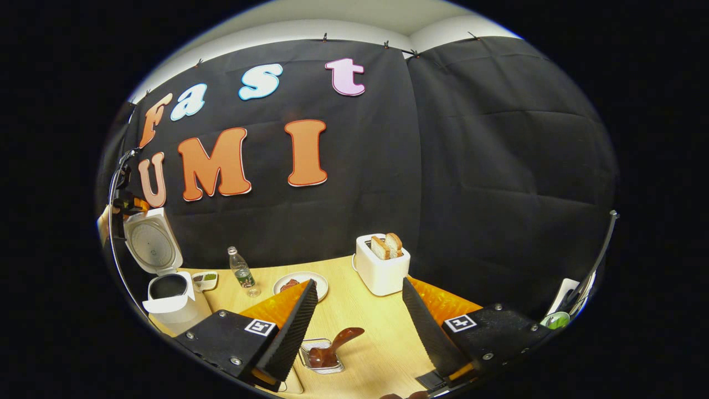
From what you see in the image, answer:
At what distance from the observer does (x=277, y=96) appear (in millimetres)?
553

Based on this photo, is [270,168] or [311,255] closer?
[270,168]

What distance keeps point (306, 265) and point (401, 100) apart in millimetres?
998

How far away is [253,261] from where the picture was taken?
69.1cm

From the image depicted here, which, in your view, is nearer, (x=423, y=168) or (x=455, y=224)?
(x=455, y=224)

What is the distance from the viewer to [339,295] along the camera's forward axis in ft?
1.63

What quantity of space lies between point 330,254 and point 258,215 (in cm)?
39.1

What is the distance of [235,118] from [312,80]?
1.228 feet

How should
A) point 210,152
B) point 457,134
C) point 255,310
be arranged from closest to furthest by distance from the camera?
1. point 255,310
2. point 210,152
3. point 457,134

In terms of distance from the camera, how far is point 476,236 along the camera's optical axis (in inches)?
24.11

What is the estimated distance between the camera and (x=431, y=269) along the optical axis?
32.00 inches

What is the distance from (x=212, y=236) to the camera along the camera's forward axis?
0.60 metres

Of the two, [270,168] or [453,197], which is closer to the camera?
[270,168]

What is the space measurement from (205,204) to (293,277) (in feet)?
1.70

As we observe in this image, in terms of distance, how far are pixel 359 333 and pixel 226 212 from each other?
0.70 metres

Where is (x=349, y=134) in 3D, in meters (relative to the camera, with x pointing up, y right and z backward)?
(0.334, -0.032, -0.707)

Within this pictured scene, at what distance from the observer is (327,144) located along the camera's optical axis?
687 millimetres

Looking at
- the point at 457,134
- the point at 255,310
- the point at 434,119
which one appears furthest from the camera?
the point at 434,119

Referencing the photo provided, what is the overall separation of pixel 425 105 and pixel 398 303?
1.00 meters

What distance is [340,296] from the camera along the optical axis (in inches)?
19.33

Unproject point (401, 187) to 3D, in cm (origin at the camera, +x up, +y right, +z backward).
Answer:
(9.1, 21.6, -84.9)

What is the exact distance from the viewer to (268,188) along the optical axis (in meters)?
0.65

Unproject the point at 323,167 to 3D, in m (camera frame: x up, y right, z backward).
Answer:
(0.167, -0.137, -0.708)
